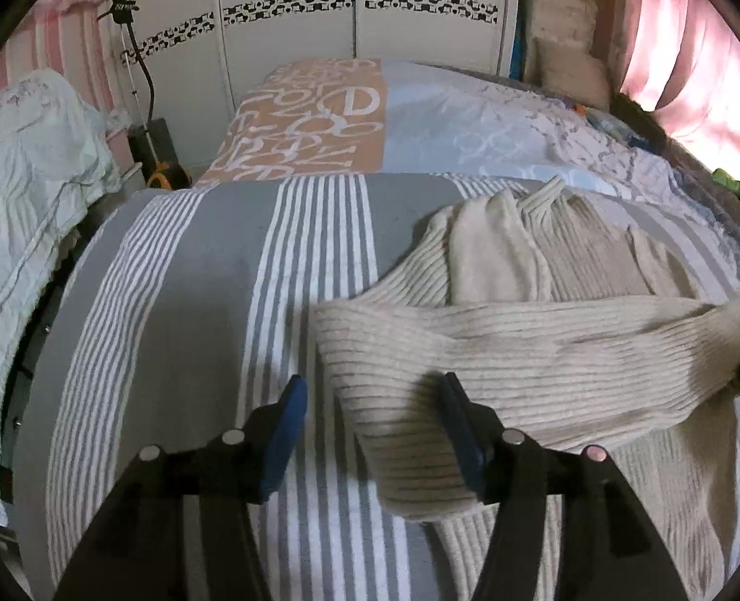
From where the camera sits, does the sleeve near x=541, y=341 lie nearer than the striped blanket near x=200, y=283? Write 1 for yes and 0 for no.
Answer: 1
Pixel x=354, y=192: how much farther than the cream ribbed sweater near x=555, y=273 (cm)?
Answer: Pixel x=354, y=192 is 7.0 cm farther back.
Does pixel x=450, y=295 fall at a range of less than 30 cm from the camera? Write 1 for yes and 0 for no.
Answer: 1
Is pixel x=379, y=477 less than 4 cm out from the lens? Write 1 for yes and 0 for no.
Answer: 0
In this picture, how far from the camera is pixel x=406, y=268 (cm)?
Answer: It's 20.2 cm away.
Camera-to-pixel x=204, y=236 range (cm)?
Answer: Its depth is about 23.4 cm.
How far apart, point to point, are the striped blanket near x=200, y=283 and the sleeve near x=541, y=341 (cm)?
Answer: Roughly 23.1 cm.
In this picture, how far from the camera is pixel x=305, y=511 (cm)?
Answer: About 11.3 cm.
